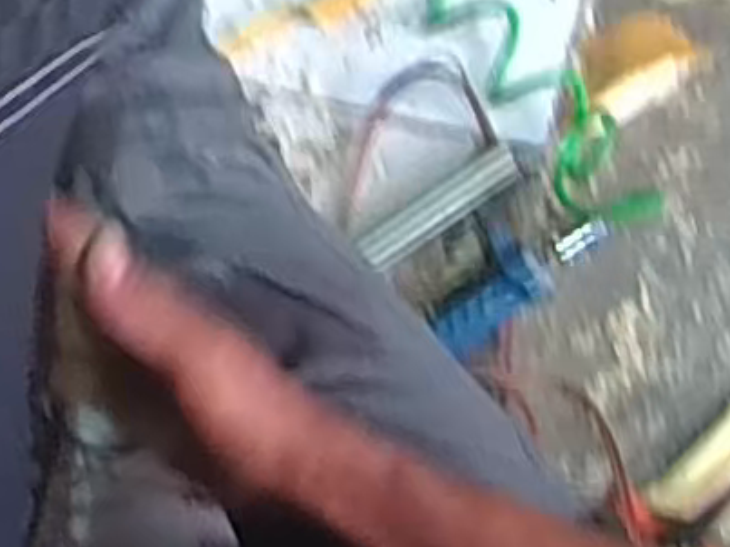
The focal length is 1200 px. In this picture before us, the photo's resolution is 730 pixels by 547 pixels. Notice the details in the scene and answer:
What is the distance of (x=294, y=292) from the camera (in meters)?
0.59

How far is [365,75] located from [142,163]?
0.939ft

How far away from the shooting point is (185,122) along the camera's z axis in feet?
2.06

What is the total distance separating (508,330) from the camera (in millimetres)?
847

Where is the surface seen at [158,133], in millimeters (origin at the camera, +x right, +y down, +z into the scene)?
(-104, -72, 618)

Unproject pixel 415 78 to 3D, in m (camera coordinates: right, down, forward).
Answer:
(0.037, -0.137, 0.838)

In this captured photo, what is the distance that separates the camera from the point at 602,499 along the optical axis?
0.82 m

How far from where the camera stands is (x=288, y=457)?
47.3cm

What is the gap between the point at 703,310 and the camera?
0.83m

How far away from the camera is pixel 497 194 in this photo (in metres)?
0.83

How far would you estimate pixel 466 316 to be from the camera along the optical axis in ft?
2.68

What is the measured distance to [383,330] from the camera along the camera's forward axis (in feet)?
1.92

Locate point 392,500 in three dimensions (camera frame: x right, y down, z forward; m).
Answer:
(0.012, 0.090, 0.478)
